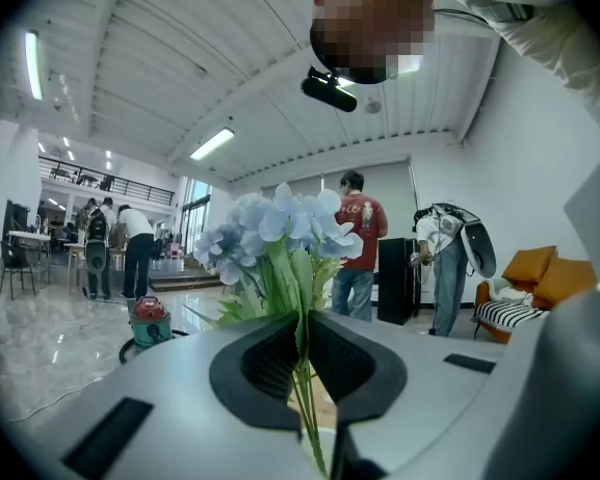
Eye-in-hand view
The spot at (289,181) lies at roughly 3.63 metres from the camera.
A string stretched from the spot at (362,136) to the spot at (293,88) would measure 1.50 metres.
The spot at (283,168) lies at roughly 3.46 metres from the camera.
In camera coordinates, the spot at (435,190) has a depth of 2.00 metres.
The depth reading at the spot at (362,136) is 2.40 metres.
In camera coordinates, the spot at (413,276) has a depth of 1.80 metres.
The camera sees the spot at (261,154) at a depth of 3.05 metres.
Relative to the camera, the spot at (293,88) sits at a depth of 1.51 metres.
